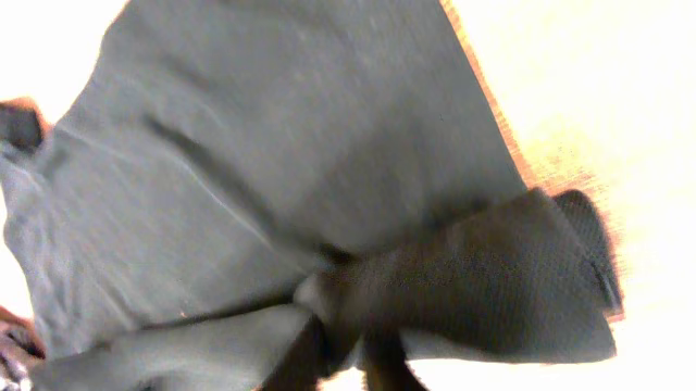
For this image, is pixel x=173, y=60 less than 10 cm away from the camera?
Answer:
No
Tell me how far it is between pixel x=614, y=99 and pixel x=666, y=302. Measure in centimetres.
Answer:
8.0
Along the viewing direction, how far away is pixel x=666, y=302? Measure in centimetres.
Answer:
13.4
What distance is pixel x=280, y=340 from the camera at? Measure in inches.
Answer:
8.4
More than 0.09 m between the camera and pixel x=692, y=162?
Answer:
Yes
